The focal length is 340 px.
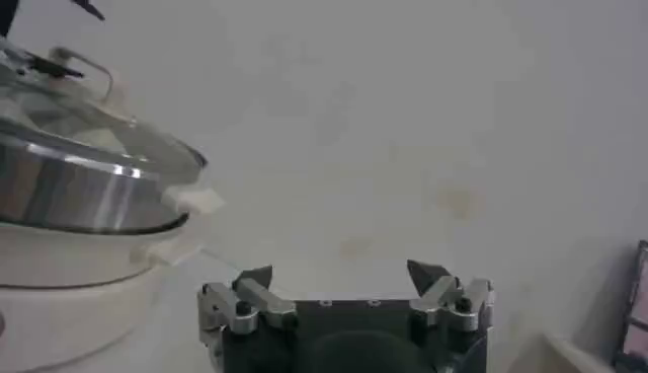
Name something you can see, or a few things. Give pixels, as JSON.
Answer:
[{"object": "glass lid", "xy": [97, 126]}]

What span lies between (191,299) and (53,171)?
327mm

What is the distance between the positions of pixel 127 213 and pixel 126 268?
0.066 meters

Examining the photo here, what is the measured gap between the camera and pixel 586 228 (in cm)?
66.7

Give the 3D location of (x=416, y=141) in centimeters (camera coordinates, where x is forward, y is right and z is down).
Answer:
(65.9, 17.4, -10.1)

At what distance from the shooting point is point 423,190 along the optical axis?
669mm

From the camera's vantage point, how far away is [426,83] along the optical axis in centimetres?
64.6

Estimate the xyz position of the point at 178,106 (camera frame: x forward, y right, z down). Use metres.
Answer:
(0.685, -0.306, -0.176)

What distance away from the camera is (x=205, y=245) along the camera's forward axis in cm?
68.9

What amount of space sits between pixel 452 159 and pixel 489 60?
20.0cm

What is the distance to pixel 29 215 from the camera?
0.834 ft

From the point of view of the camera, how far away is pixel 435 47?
638 mm

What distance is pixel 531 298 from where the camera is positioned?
69.0 centimetres

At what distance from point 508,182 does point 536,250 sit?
0.152 meters

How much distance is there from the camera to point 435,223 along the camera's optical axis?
0.676 meters
